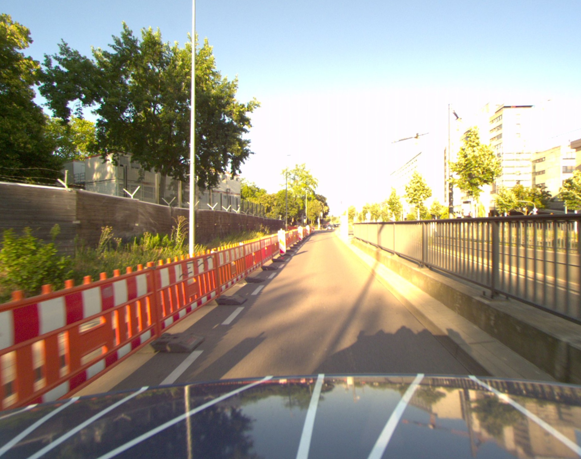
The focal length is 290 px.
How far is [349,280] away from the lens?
27.4ft

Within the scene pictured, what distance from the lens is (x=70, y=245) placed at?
7350 millimetres

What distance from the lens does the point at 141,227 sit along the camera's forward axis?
1111 cm

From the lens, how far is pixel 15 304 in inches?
211

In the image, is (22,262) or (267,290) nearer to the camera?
(22,262)

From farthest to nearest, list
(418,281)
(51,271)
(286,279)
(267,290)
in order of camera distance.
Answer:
(286,279) > (267,290) > (51,271) > (418,281)

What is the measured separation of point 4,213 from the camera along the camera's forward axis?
282 inches

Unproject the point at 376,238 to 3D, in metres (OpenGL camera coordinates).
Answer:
(3.37, -0.34, -10.94)

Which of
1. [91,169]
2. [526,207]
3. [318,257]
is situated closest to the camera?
[318,257]

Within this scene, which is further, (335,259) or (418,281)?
(335,259)

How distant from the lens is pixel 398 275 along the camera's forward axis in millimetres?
6966

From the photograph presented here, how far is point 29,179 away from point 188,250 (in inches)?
1503

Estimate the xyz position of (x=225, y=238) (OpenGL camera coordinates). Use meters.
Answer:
(-3.98, -0.59, -19.54)

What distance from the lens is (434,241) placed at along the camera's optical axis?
513cm

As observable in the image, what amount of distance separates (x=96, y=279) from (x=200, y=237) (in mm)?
8887

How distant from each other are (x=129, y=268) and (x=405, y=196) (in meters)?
23.9

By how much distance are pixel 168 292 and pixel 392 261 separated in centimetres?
582

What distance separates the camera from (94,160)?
32822mm

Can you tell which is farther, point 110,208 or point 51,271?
point 110,208

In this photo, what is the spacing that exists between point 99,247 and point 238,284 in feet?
14.4

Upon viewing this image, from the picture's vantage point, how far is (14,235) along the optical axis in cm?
733

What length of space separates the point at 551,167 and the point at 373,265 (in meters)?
91.9

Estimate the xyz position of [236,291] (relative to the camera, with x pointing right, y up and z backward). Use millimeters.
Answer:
(-1314, -1600, -7790)
